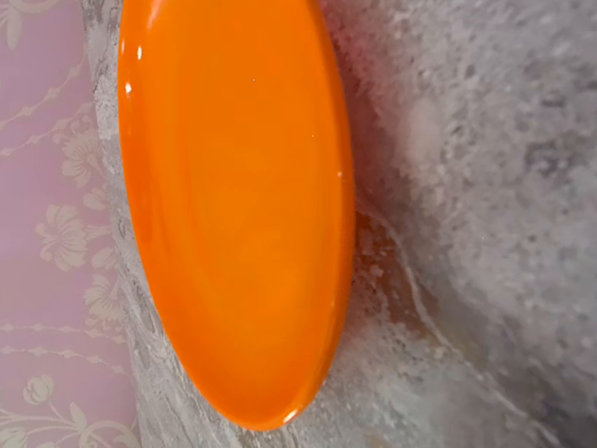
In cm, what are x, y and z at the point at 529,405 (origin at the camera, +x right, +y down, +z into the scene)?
(4.0, 3.0, 8.9)

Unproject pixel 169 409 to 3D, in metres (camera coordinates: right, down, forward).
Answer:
(-0.078, 0.104, 0.283)

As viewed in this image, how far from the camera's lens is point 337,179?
0.313 ft

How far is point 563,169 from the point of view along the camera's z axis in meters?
0.079

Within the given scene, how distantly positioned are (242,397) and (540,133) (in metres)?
0.112

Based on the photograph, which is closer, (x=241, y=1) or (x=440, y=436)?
(x=440, y=436)

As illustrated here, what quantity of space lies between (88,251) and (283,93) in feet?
1.104

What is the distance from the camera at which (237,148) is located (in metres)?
0.143

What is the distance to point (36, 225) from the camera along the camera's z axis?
0.375 meters

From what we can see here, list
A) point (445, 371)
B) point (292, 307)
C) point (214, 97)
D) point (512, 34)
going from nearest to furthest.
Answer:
1. point (512, 34)
2. point (445, 371)
3. point (292, 307)
4. point (214, 97)

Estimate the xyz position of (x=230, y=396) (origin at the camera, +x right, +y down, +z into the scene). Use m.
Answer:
(-0.023, 0.054, 0.159)

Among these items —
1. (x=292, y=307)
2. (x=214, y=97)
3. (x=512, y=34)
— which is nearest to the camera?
(x=512, y=34)

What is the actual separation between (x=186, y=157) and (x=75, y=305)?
287mm

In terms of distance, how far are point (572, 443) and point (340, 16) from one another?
0.301 feet

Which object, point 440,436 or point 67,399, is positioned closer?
point 440,436

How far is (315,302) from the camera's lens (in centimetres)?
11.4

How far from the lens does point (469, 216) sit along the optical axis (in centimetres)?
9.4

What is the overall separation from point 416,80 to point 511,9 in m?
0.021

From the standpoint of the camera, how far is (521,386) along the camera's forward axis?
0.294 ft

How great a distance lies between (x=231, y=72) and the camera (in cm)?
13.9

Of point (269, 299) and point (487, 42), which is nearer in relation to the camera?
point (487, 42)

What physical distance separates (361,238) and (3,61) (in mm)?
352

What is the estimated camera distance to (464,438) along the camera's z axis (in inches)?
4.01
